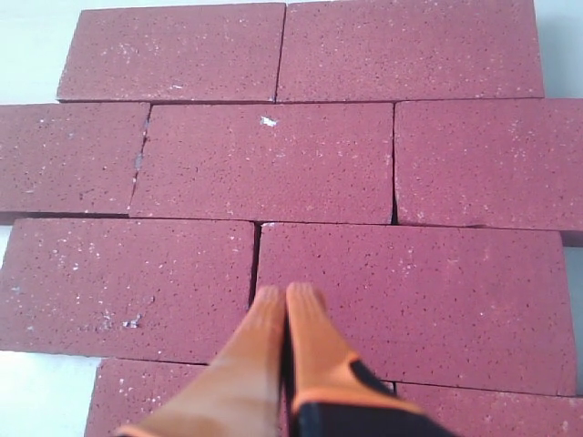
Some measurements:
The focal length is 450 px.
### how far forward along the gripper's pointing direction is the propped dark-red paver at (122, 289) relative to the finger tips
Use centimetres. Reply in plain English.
The forward offset of the propped dark-red paver at (122, 289) from the gripper's fingertips along the tool axis is 24.3cm.

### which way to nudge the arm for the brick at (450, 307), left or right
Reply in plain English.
Relative to the end effector, the brick at (450, 307) falls on the right.

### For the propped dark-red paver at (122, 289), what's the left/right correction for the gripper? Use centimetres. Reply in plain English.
Relative to the jaws, the side-to-side position of the propped dark-red paver at (122, 289) is 14.3cm left.

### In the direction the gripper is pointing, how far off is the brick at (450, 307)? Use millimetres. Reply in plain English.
Ignoring sideways offset, the brick at (450, 307) is ahead of the fingertips along the gripper's pointing direction by 193mm.

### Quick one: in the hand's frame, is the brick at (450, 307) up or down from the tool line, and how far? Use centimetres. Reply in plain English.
For the arm to point straight at the brick at (450, 307), its up/down shift in the gripper's frame is 12.7cm down.

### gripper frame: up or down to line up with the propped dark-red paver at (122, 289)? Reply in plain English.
In the gripper's frame, pointing straight at the propped dark-red paver at (122, 289) requires the gripper to move down.

